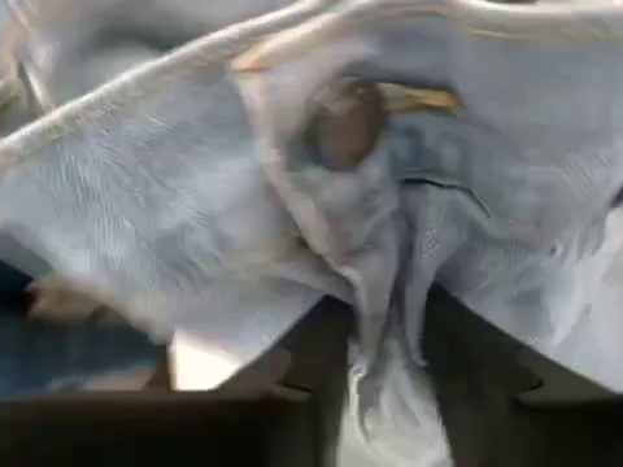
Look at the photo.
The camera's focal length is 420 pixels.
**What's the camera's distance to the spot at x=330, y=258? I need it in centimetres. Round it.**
10 centimetres

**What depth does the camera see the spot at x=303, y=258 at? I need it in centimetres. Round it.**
11 centimetres

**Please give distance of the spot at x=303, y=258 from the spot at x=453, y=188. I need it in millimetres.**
41 millimetres

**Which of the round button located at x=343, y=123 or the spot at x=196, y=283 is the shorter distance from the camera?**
The round button located at x=343, y=123

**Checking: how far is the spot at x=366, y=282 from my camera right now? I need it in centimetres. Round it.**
10 centimetres

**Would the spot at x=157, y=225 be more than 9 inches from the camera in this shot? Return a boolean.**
False

